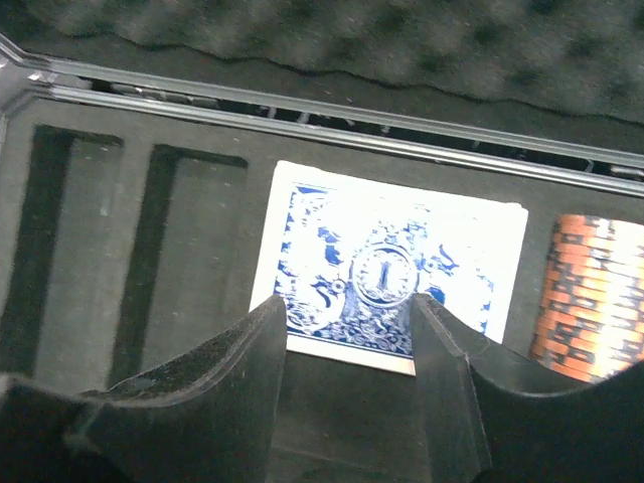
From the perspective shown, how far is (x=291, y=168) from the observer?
160 millimetres

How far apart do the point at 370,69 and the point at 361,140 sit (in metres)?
0.026

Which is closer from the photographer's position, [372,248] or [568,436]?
[568,436]

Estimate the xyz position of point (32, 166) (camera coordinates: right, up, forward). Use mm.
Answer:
(-118, 31, 187)

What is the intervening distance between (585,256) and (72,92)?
200 millimetres

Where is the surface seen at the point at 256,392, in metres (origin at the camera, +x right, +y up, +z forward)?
(-0.015, -0.035, 0.101)

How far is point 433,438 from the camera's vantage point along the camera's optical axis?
105 millimetres

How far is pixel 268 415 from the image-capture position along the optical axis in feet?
0.379

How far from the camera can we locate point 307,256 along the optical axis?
0.518 ft

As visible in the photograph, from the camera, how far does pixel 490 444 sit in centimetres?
6.1

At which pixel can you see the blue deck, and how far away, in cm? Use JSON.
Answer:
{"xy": [389, 252], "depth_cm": 15.3}

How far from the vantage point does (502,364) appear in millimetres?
80

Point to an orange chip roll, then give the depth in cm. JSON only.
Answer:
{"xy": [601, 292], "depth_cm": 13.4}

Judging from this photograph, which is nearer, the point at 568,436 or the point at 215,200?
the point at 568,436

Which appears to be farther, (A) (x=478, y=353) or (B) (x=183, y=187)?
(B) (x=183, y=187)

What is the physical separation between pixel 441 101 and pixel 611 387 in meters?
0.138

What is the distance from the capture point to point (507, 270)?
0.480 feet

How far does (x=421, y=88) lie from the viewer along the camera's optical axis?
159 mm

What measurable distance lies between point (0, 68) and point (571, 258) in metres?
0.292
